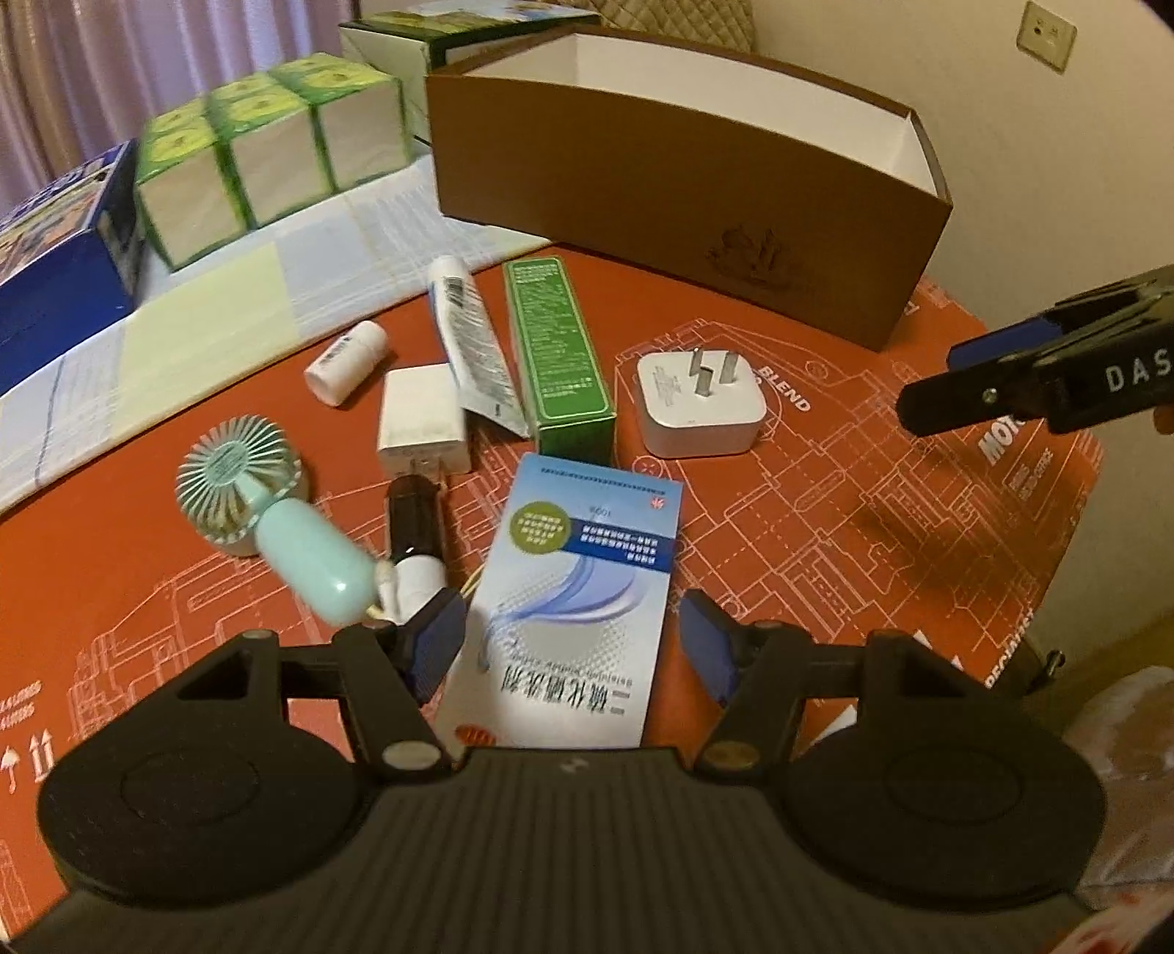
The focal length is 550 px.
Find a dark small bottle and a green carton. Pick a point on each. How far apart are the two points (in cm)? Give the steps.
Dark small bottle: at (417, 522), depth: about 20.9 cm
Green carton: at (560, 361), depth: about 22.1 cm
Offset in the image plane: about 8.6 cm
Depth offset = 22.1 - 20.9 = 1.2 cm
Distance = sqrt(offset in the image plane^2 + depth offset^2) = sqrt(8.6^2 + 1.2^2) = 8.7 cm
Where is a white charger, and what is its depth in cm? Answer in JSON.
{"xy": [424, 420], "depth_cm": 24.0}
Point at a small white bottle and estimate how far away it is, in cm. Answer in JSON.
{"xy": [344, 361], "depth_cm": 26.8}
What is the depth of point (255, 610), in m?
0.209
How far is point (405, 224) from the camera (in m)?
0.382
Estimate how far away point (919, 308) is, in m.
0.347
